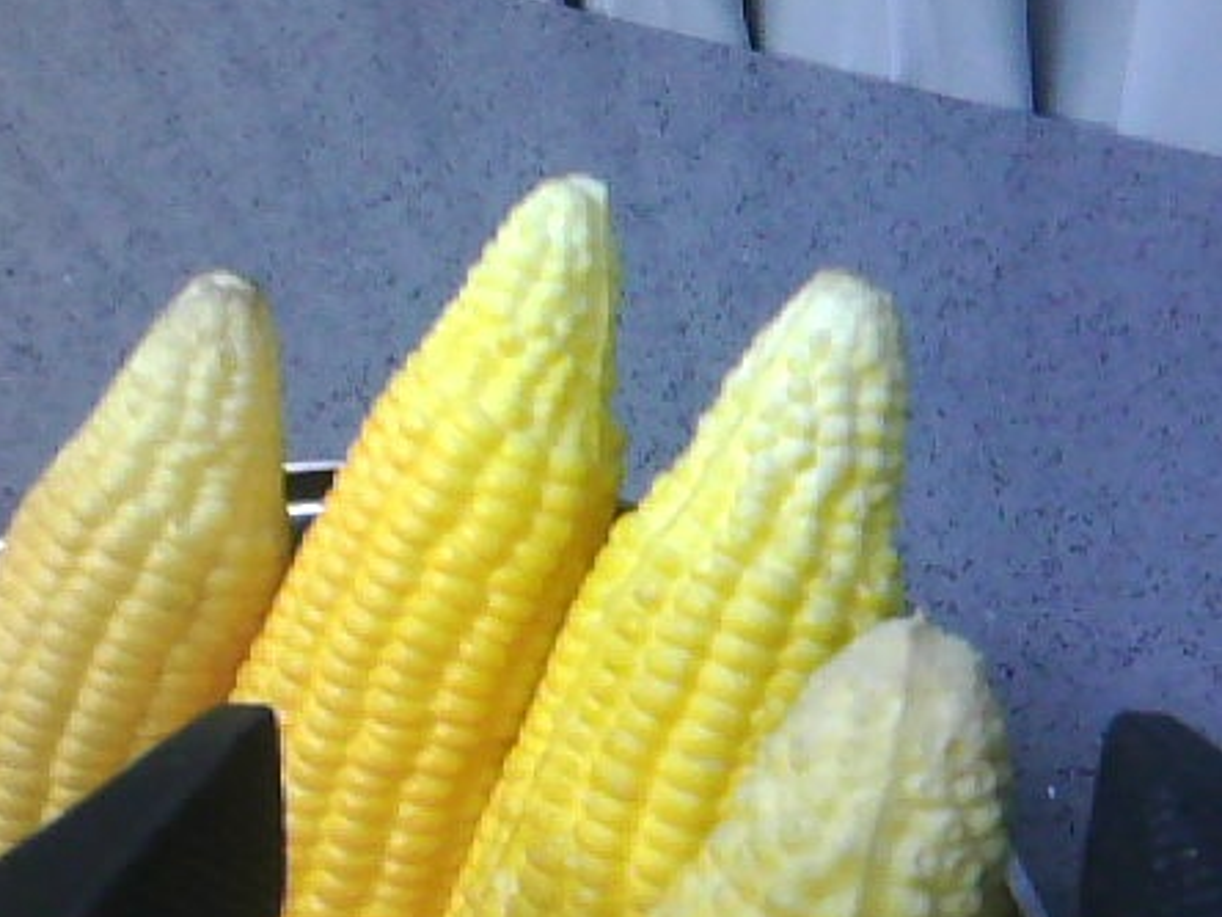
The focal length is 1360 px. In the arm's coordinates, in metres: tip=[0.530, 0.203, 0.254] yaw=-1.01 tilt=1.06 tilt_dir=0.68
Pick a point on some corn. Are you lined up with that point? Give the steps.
Corn: pixel (133, 579)
Going straight down, the gripper lands at: (710, 823)
Offset right in the picture ~ -0.088 m
Offset up in the picture ~ 0.056 m
Picture right, in the arm's axes = (cos(yaw), sin(yaw)) = (cos(-1.01), sin(-1.01)) = (0.532, -0.847)
Picture up, in the arm's axes = (-sin(yaw), cos(yaw)) = (0.847, 0.532)
Move = offset right * picture right + offset up * picture up = -0.088 * (0.532, -0.847) + 0.056 * (0.847, 0.532) = (0.001, 0.104) m
New position = tip + move = (0.530, 0.203) + (0.001, 0.104) = (0.531, 0.307) m
Length of the move = sqrt(0.001**2 + 0.104**2) = 0.104 m
Lined up (within 0.02 m)? 0.104 >= 0.02, so no
